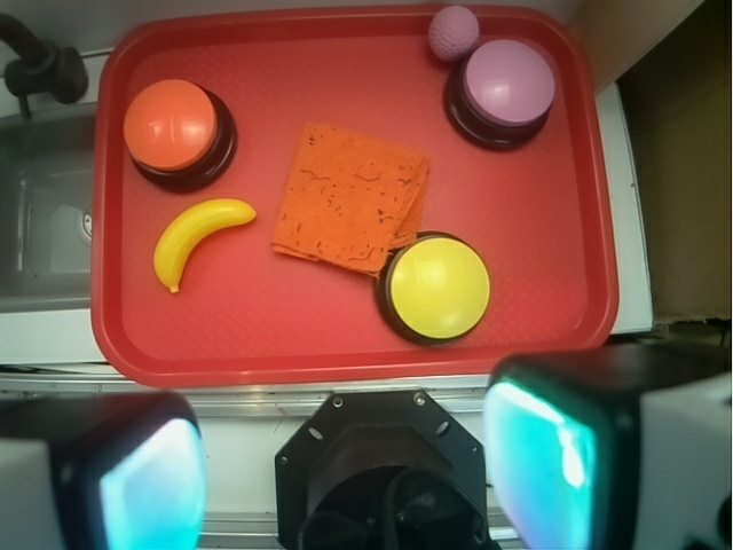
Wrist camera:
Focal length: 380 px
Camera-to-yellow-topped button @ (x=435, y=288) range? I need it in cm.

26.9

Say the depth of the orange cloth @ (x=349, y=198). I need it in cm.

28.9

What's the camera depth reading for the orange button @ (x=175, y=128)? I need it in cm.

27.5

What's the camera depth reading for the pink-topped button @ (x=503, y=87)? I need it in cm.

27.3

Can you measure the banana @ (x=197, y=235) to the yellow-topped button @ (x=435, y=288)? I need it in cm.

18.3

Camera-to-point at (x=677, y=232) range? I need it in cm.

28.3

